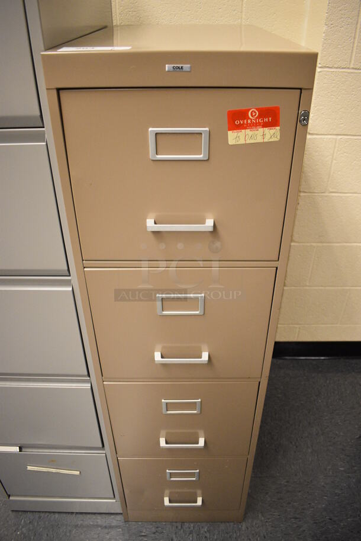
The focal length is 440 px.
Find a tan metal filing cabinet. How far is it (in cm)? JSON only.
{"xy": [181, 245], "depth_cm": 105.8}
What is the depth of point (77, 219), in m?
1.038
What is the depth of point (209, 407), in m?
1.309
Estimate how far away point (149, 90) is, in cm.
90.9
